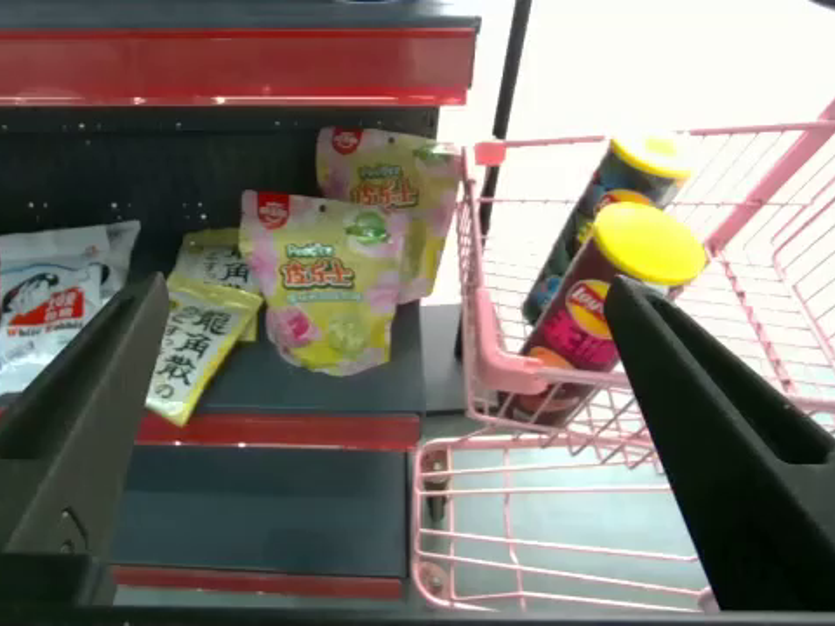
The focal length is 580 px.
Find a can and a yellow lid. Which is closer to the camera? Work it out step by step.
Can: pixel (642, 173), depth ≈ 43.0 cm
Yellow lid: pixel (649, 246), depth ≈ 35.1 cm
Compare the depths: 35.1 < 43.0
Answer: yellow lid
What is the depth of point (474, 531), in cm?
102.6
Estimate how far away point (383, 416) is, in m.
0.623
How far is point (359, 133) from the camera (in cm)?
65.3
